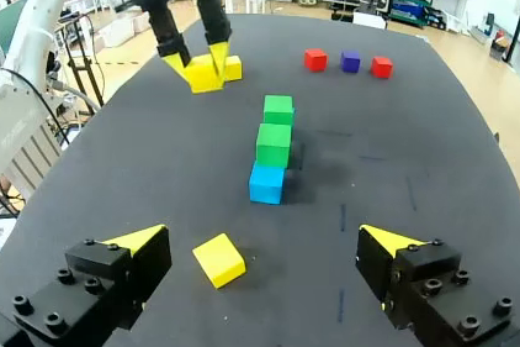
Suppose the end yellow cube located at (219, 258) gets towed away from the purple cube located at (351, 61). Which side of the end yellow cube located at (219, 258) is at the front, left or right? Left.
If the red cube located at (316, 59) and the end yellow cube located at (219, 258) swapped places, which way would the red cube located at (316, 59) have to move across the image, left or right? Left.
Suppose a lens blur is added that grows stronger with distance from the camera. Which of the purple cube located at (351, 61) or the green cube located at (274, 137) would be less blurred? The green cube.
When rendering a z-buffer whose values increase with distance from the camera, which has the larger value, the end yellow cube located at (219, 258) or the red cube located at (316, 59)? The red cube.
